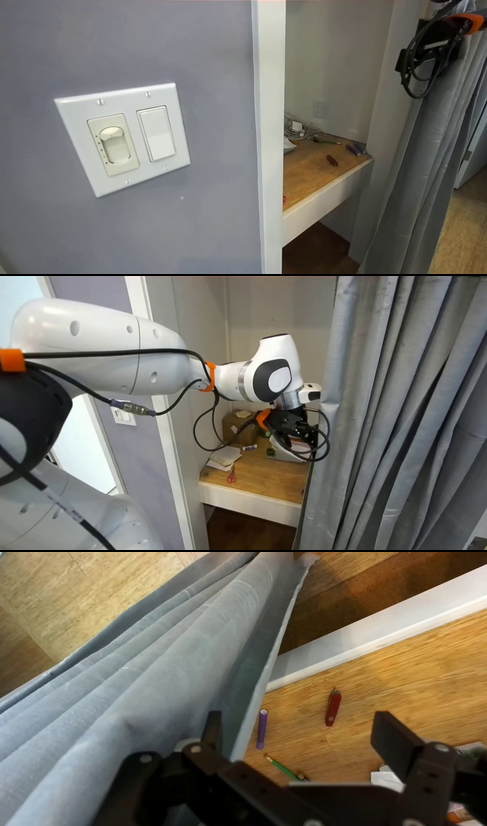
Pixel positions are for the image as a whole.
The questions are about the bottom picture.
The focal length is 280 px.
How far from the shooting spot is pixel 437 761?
0.106 metres

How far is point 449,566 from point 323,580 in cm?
45.9

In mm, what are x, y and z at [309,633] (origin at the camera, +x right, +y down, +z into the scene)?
(297, -267, 1289)

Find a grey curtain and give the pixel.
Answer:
(171,678)

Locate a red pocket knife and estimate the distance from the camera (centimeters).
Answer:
(333, 707), 60.6 centimeters

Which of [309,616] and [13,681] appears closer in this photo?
[309,616]

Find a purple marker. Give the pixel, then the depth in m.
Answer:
[261, 728], 0.679 m

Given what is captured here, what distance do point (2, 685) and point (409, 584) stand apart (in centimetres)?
236.9

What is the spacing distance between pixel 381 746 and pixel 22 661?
2.078 meters

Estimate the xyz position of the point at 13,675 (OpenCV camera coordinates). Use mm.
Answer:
(-1449, -98, 1745)

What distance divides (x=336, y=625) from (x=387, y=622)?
71.4cm

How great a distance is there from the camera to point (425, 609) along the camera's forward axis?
0.520 metres

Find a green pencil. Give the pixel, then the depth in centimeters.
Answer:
(282, 767), 75.0 centimeters

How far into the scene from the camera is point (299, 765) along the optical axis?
737 mm

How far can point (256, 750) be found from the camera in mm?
736

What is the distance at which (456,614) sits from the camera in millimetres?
475

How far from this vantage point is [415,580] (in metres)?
1.099

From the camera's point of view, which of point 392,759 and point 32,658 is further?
point 32,658

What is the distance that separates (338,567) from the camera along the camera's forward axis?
1.125m

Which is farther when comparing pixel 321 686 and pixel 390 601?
pixel 390 601

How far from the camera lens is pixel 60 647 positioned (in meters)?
1.553
